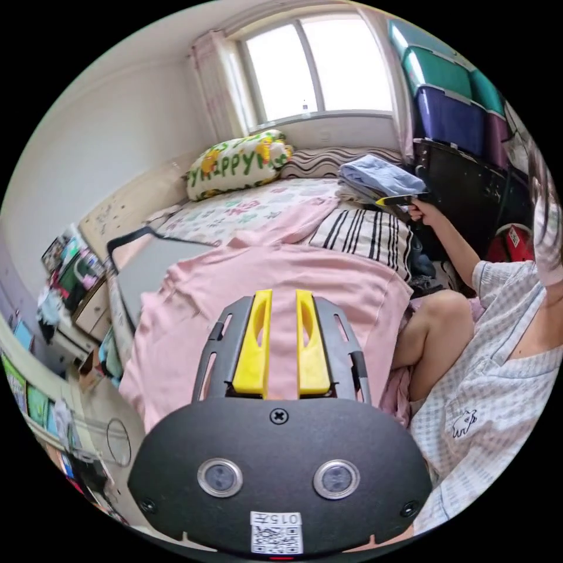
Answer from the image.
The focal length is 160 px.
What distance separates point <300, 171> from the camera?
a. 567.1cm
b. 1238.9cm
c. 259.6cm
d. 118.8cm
d
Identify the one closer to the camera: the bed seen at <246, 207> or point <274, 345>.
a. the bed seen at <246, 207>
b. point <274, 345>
b
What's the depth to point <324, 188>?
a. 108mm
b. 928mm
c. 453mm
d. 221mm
b
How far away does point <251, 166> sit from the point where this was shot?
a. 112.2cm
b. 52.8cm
a
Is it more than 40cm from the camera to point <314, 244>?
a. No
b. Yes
b
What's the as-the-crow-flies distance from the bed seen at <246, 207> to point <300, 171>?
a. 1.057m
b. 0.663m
b
